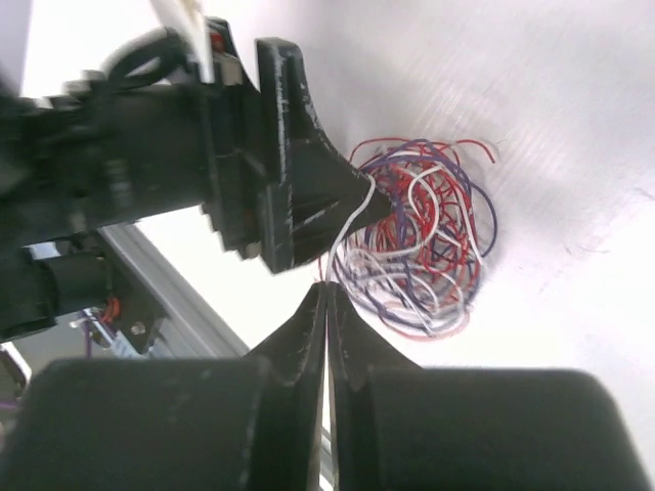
**Give me the direct distance from the spot at (364,258) to the spot at (593,361).
(A) 0.146 meters
(B) 0.067 meters
(C) 0.045 meters
(D) 0.099 meters**
(A)

**please estimate depth for the spot at (230,125)
(A) 0.163 meters
(B) 0.351 meters**
(A)

**Which object, the spot at (108,254) or the spot at (229,242), has more distance to the camera?
(A) the spot at (108,254)
(B) the spot at (229,242)**
(A)

**Is the spot at (41,189) less than 0.2 meters out from the lens?
(A) Yes
(B) No**
(A)

